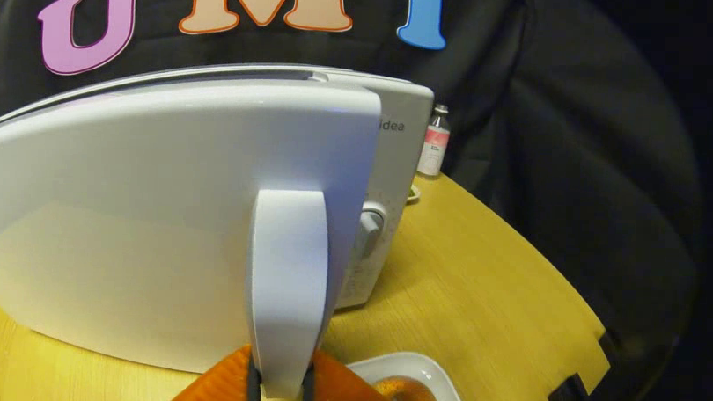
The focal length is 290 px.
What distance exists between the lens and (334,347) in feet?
0.758

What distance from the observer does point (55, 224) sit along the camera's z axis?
5.9 cm

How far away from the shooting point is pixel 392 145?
0.169 metres

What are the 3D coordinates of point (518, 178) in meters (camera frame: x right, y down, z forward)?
(0.519, -0.091, 0.780)

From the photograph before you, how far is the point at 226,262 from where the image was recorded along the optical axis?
0.287 ft

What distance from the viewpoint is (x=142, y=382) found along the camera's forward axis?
135mm

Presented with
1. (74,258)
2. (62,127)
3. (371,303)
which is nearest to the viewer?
(62,127)

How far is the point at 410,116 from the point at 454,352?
257 mm

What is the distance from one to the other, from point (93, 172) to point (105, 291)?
0.238 ft

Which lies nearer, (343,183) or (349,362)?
(343,183)

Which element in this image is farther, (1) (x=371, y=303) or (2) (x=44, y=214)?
(1) (x=371, y=303)

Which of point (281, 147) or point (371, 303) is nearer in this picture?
point (281, 147)

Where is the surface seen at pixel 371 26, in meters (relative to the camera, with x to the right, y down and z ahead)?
(0.065, -0.431, 0.509)

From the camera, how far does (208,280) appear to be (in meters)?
0.091

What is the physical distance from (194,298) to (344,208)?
0.250ft

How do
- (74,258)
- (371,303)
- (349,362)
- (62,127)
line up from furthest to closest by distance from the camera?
(371,303) → (349,362) → (74,258) → (62,127)

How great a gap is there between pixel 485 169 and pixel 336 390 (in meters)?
0.874

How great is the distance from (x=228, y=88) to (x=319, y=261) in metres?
0.055

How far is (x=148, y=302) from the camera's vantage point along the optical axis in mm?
92

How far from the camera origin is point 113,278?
0.262 feet

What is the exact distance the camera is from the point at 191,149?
0.064 meters

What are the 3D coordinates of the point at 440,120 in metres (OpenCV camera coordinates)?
(0.173, -0.180, 0.523)

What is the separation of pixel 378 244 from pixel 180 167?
170 millimetres
